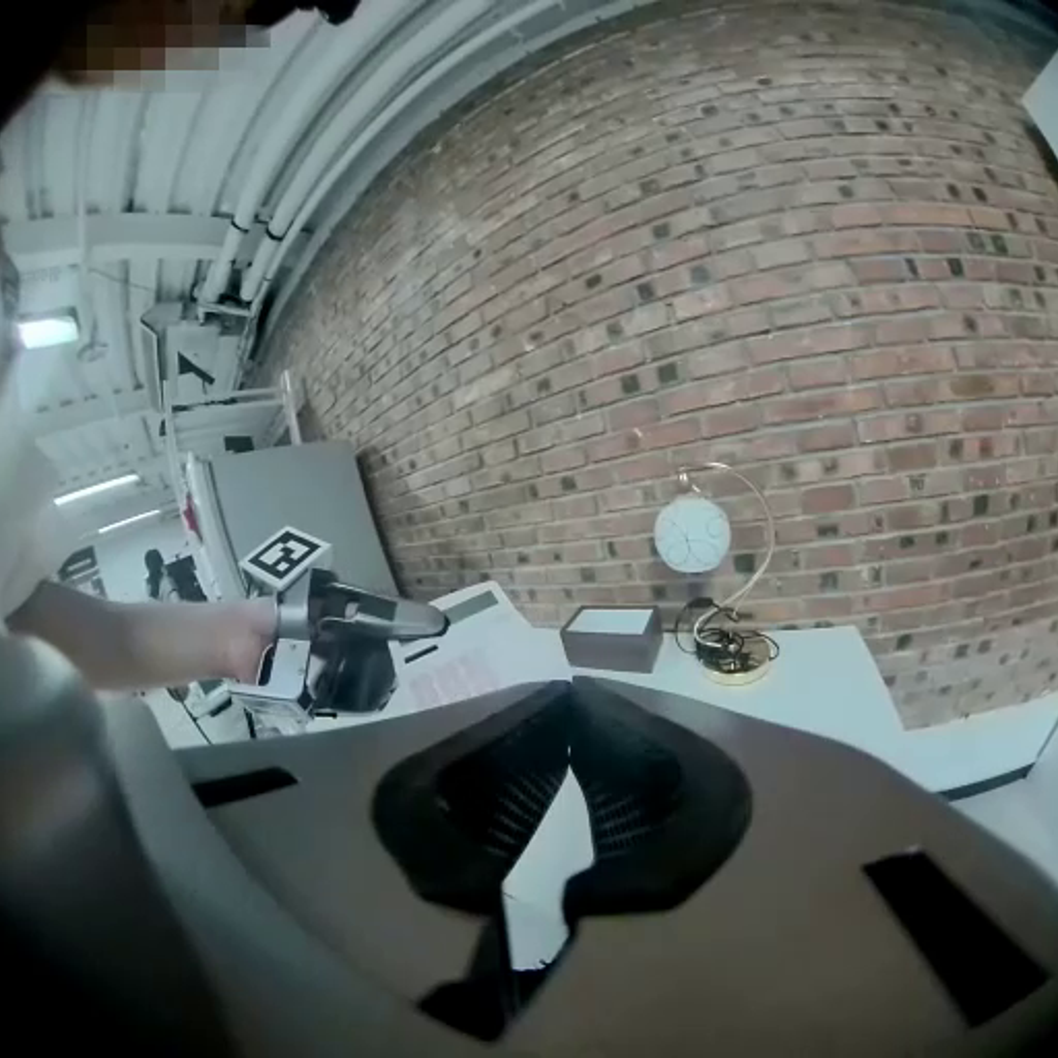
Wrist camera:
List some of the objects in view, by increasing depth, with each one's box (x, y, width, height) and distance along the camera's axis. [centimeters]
white paper: [391, 605, 181, 106], 25.5 cm
gray box: [560, 605, 103, 69], 62.3 cm
white paper: [568, 608, 85, 26], 71.3 cm

